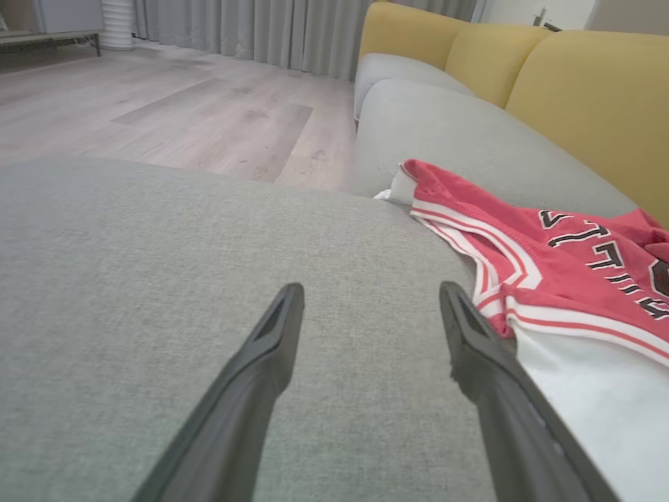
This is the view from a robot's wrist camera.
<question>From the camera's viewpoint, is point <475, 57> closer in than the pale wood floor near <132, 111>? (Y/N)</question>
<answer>N.</answer>
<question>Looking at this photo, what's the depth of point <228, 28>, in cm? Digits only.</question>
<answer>312.1</answer>
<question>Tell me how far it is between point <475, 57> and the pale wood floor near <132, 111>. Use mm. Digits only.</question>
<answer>1723</answer>
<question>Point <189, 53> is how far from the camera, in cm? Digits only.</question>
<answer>300.1</answer>
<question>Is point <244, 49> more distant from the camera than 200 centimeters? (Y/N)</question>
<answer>Y.</answer>
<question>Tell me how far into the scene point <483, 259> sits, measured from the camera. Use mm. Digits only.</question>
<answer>264</answer>
